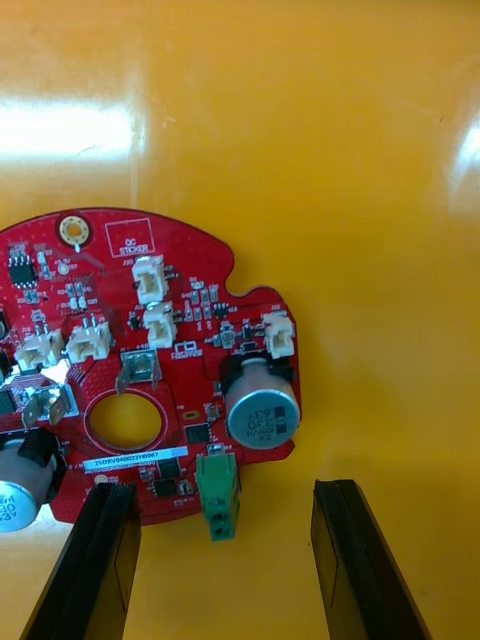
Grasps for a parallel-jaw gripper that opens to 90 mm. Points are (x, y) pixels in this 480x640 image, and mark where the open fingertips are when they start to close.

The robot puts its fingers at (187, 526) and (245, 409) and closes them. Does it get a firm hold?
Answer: No

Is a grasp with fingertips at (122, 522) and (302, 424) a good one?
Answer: No

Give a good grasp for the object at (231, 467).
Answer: [[162, 499], [275, 474]]

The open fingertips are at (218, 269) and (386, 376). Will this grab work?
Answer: No

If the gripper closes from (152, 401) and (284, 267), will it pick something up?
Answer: No

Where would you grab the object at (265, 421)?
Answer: [[172, 380], [336, 368]]

